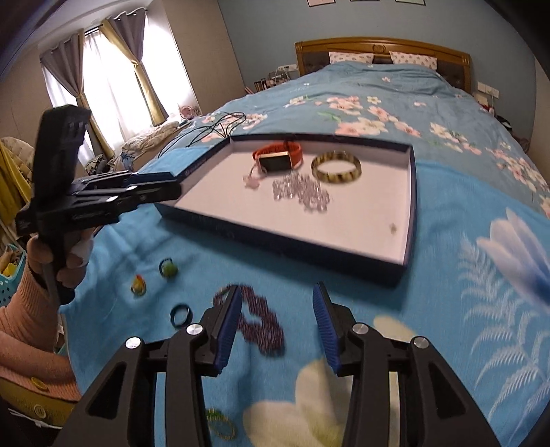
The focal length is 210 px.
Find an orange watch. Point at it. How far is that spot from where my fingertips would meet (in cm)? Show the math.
Where the fingertips would meet: at (277, 296), depth: about 12.9 cm
Orange watch: at (275, 157), depth: about 25.6 cm
Forward = object depth - fingertip depth = 25.6 - 12.9 = 12.7 cm
Right of the fingertips: about -0.1 cm
Down from the fingertips: about -13.9 cm
Distance = sqrt(forward^2 + right^2 + down^2) = sqrt(12.7^2 + (-0.1)^2 + (-13.9)^2) = 18.8 cm
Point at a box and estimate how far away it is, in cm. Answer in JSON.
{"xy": [363, 235], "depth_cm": 17.4}
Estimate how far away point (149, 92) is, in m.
1.667
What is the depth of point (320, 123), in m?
0.480
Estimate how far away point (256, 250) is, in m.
0.191
